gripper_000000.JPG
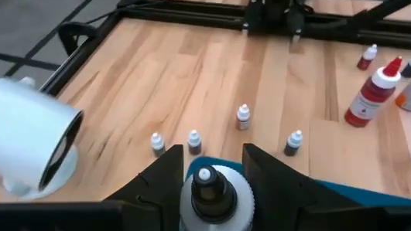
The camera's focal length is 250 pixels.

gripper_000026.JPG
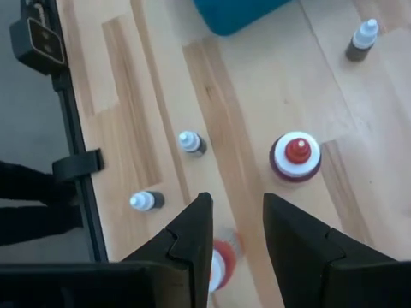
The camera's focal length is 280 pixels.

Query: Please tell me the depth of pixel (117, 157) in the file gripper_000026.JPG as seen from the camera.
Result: Roughly 30.6 centimetres
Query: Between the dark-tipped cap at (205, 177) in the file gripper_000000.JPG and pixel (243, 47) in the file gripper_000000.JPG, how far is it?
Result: Roughly 49.4 centimetres
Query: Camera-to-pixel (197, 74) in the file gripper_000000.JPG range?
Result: Roughly 48.7 centimetres
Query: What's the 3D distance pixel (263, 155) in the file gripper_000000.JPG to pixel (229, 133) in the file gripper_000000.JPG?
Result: Roughly 30.7 centimetres
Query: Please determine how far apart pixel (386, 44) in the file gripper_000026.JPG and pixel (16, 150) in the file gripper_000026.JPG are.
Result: Roughly 158.7 centimetres
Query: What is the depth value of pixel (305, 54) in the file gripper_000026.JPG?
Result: Roughly 27.4 centimetres
